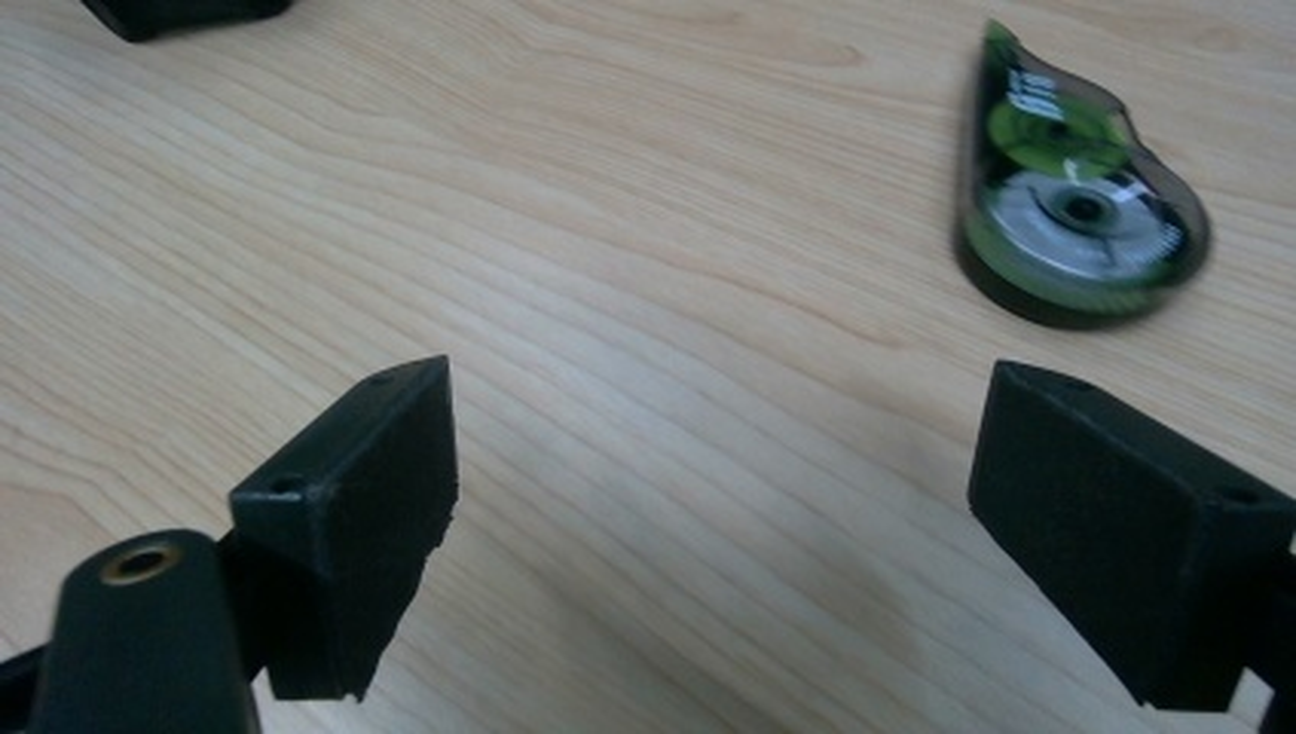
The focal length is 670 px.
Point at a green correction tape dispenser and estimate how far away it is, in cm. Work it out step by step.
Location: (1086, 227)
Endpoints: (967, 142), (1185, 277)
Apparent size = sqrt((1185 - 967)**2 + (277 - 142)**2) = 256 px
Actual size ~ 5.6 cm
Depth = focal length * actual size / apparent size = 670 * 5.6 / 256 = 14.7 cm
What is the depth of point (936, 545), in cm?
12.0
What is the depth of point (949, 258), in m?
0.156
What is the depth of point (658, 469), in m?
0.130
